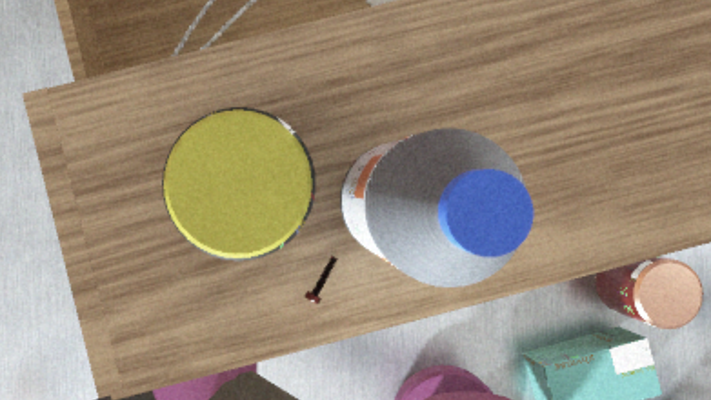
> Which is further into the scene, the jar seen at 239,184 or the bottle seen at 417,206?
the jar
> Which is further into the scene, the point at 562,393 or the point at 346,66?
the point at 562,393
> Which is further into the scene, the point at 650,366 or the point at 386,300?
the point at 650,366
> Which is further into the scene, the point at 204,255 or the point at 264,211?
the point at 204,255
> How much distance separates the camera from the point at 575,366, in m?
0.944 m
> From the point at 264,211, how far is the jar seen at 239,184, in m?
0.017 m
